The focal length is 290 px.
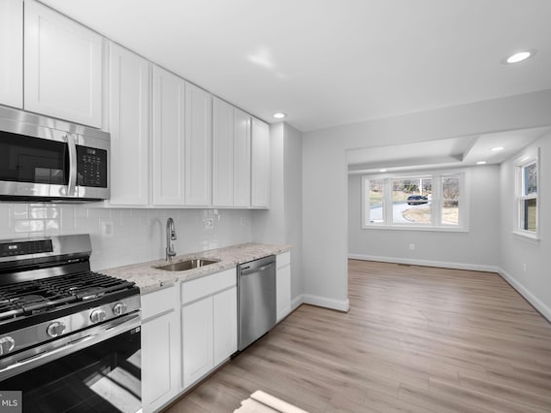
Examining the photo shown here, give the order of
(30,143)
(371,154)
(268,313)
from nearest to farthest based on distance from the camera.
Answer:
1. (30,143)
2. (268,313)
3. (371,154)

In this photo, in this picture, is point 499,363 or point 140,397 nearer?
point 140,397

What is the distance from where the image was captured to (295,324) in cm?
347

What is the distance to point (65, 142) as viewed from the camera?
5.30 ft

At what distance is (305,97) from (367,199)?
524cm

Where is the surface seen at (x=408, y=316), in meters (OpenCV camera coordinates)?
(1.72, 1.43, 3.79)

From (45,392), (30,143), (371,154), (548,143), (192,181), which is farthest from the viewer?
(371,154)

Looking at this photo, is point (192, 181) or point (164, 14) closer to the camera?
point (164, 14)

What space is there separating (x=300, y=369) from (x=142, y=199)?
1.94m

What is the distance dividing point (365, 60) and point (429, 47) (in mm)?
433

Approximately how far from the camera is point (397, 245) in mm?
7202

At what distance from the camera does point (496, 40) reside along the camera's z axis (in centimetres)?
201

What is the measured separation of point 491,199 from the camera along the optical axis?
20.7 ft

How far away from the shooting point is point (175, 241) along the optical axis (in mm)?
2746

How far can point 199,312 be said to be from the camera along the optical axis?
218 centimetres

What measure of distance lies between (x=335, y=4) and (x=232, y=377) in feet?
9.06

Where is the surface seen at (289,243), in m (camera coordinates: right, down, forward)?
(0.18, 0.50, 3.81)

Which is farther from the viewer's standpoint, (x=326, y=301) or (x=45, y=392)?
(x=326, y=301)

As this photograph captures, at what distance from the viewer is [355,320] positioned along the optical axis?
3.63 m

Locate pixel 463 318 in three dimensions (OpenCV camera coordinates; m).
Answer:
(2.38, 1.43, 3.75)

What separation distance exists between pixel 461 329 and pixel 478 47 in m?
2.96

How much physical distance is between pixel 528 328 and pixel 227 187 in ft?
12.6

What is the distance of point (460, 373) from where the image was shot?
2509 mm
